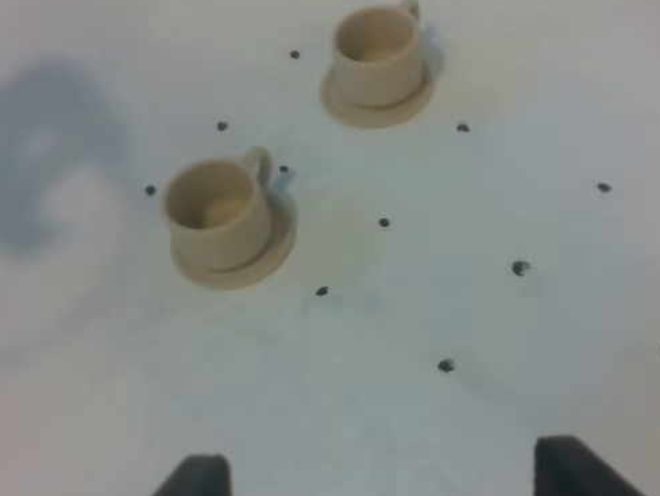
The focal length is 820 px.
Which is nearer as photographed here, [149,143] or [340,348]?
[340,348]

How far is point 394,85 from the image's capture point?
0.508 meters

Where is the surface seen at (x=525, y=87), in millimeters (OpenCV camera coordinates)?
(124, -101, 523)

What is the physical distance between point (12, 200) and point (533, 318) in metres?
0.333

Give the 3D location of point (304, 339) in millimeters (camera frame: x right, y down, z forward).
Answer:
(-14, 49, 437)

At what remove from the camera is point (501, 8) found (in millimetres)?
571

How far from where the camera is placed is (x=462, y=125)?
512 mm

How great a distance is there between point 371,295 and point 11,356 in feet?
0.665

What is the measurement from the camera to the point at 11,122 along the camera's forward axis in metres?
0.576

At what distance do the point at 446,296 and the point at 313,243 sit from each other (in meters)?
0.085

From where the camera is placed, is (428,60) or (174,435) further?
(428,60)

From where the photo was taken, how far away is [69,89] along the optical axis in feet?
1.926

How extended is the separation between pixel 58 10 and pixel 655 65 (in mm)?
432

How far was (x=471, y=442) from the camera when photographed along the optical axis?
0.389m

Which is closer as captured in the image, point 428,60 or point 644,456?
point 644,456

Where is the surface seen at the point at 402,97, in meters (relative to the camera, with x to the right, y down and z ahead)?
(0.046, -0.094, 0.519)

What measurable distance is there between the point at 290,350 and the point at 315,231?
7.9 cm

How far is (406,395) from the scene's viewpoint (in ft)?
1.341

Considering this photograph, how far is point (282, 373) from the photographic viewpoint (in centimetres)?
42.7

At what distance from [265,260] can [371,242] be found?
0.062 m

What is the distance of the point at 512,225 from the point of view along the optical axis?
460 millimetres
